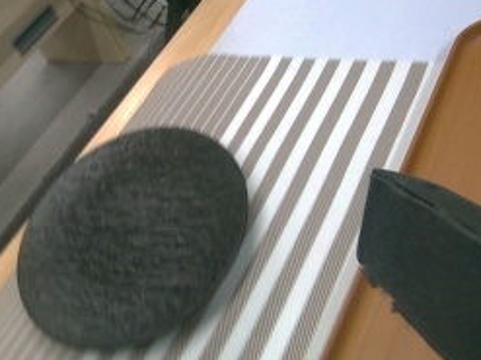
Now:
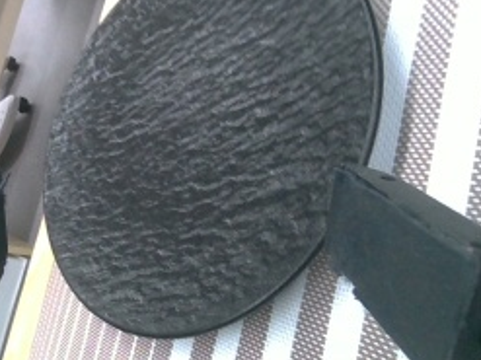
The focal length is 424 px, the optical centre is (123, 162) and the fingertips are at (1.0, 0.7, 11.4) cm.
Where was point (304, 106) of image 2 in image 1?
[203, 245]
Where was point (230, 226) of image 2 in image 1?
[142, 297]
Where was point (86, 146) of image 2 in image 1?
[64, 218]
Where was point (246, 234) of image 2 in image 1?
[150, 303]
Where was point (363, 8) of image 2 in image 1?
[243, 208]
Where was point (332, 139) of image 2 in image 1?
[210, 267]
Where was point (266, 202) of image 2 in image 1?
[167, 289]
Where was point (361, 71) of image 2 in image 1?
[233, 239]
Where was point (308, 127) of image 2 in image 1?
[201, 257]
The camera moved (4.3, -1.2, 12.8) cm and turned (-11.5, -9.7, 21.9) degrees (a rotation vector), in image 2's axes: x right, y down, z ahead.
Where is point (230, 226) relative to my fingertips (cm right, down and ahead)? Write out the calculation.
In image 1: (142, 297)
Lens distortion: small
With the camera's turn undone = (142, 297) rotated by (11.5, 9.7, -21.9) degrees = (245, 182)
Shift in y = 182 - 226 = -44 px
Pixels from centre = 182 - 162 = 20 px
Depth = (focal length × move down - pixels from centre × move ahead) / shift = (424 × (-1.2) - 20 × 12.8) / (-44) = (-508.8 - 256) / (-44) = -764.8 / (-44) = 17.4 cm
Right of the camera = (x - centre x) × depth / focal length = (230 - 123) × 17.4 / 424 = 4.4 cm
Down from the camera = (y - centre y) × depth / focal length = (226 - 162) × 17.4 / 424 = 2.6 cm
Offset = (right, down, depth) - fingertips = (4.4, 2.6, 17.4) - (1.0, 0.7, 11.4) = (3.4, 1.9, 6.0) cm
Is that point where the fingertips would close? no
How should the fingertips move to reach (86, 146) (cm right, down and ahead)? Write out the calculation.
In image 1: (64, 218)
Lens distortion: small
With the camera's turn undone = (64, 218) rotated by (11.5, 9.7, -21.9) degrees = (144, 138)
Shift in x = 144 - 86 = 58 px
Pixels from centre = 144 - 123 = 21 px
Depth = (focal length × move right - pixels from centre × move ahead) / shift = (424 × 4.3 - 21 × 12.8) / 58 = (1823.2 - 268.8) / 58 = 1554.4 / 58 = 26.8 cm
Right of the camera = (x - centre x) × depth / focal length = (86 - 123) × 26.8 / 424 = -2.3 cm
Down from the camera = (y - centre y) × depth / focal length = (146 - 162) × 26.8 / 424 = -1.0 cm
Offset = (right, down, depth) - fingertips = (-2.3, -1.0, 26.8) - (1.0, 0.7, 11.4) = (-3.3, -1.7, 15.4) cm
Is that point where the fingertips would close? no
